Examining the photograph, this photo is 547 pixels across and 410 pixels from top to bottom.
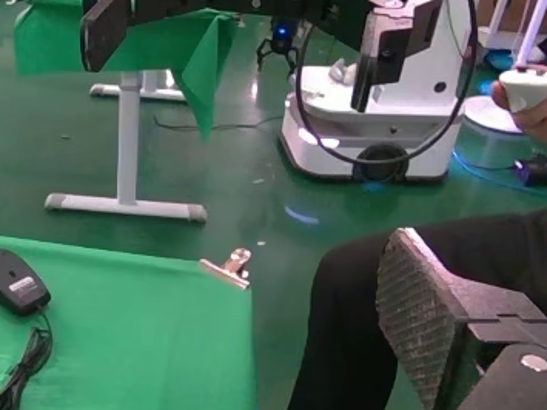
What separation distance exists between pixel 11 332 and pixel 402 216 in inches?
87.87

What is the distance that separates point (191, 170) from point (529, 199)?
4.708 ft

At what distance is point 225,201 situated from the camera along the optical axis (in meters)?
2.739

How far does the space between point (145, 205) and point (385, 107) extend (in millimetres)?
1037

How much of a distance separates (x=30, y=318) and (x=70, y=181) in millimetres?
2058

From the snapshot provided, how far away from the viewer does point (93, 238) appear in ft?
7.954

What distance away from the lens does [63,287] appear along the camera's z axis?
0.879 meters

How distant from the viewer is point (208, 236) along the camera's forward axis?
8.257 feet

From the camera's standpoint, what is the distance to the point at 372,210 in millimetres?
2859

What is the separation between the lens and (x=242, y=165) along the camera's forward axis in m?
3.004

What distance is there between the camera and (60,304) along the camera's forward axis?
848mm

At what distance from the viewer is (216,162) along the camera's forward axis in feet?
9.854

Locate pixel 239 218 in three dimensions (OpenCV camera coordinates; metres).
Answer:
(-0.142, 0.051, 2.656)

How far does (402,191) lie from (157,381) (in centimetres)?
235.2

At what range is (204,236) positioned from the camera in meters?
2.512

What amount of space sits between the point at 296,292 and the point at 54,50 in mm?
1125

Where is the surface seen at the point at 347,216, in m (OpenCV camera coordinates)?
(0.275, 0.047, 2.800)

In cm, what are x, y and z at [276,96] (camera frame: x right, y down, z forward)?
(-0.2, -58.6, 372.0)
